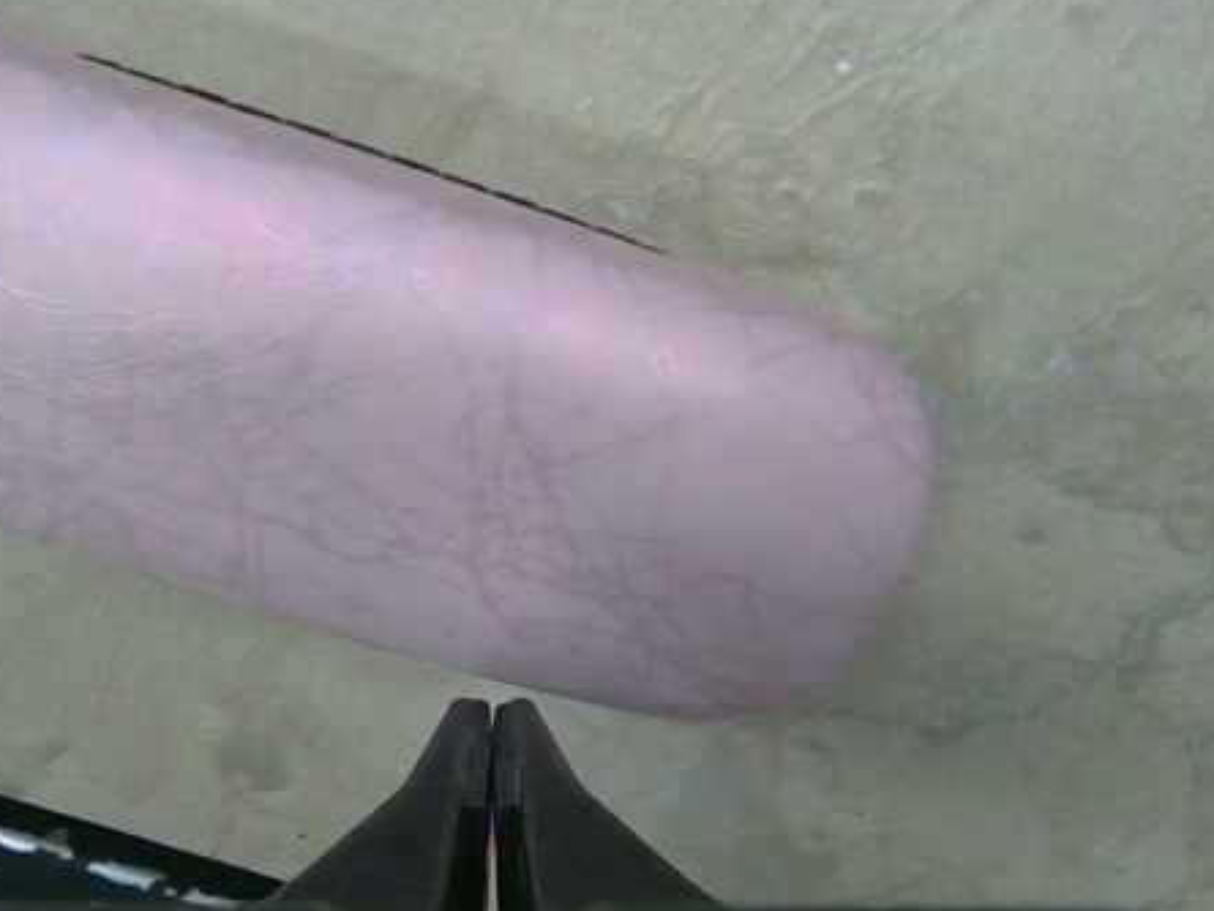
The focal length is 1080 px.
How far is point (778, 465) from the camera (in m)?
0.129
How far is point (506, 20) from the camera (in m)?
0.143
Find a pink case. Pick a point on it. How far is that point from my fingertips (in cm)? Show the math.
Where the fingertips would meet: at (492, 722), depth ≈ 15.0 cm
Pink case: at (184, 336), depth ≈ 12.1 cm
Forward = object depth - fingertip depth = 12.1 - 15.0 = -2.9 cm
Right of the fingertips ≈ -3.5 cm
Down from the fingertips ≈ -4.7 cm
Total distance = √(forward² + right² + down²) = √((-2.9)² + (-3.5)² + (-4.7)²) = 6.5 cm
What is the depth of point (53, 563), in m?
0.175
